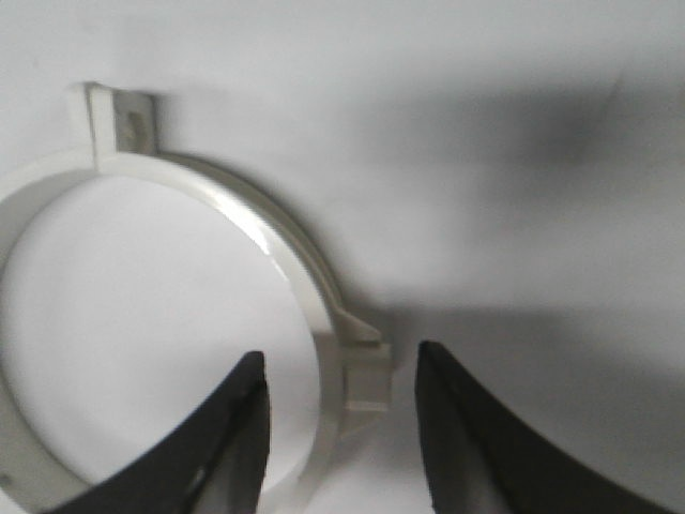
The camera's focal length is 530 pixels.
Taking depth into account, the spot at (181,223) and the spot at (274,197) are 2.7 cm apart.
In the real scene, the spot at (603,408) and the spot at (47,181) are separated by 15.2 cm, point to point.
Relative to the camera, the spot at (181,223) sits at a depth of 14.4 cm.
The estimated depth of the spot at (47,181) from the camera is 13.3 cm.
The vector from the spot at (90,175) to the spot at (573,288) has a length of 12.2 cm.
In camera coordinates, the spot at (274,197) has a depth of 13.9 cm.
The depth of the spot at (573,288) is 13.3 cm.
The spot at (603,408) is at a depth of 13.7 cm.
